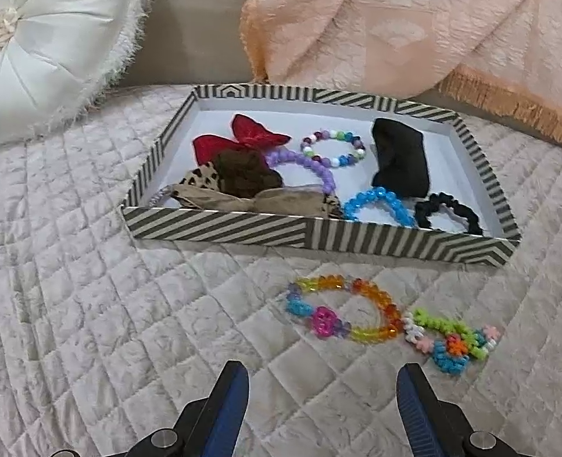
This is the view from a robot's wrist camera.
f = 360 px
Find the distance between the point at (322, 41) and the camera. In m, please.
The camera is 0.474 m from the point at (322, 41).

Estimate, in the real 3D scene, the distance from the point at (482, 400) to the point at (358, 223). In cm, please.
Around 15.1 cm.

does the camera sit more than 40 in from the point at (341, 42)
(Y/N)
N

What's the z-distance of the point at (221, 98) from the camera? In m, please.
The point at (221, 98) sits about 0.427 m away.

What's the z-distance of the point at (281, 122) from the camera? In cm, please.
41.4 cm or so.

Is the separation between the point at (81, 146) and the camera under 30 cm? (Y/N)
N

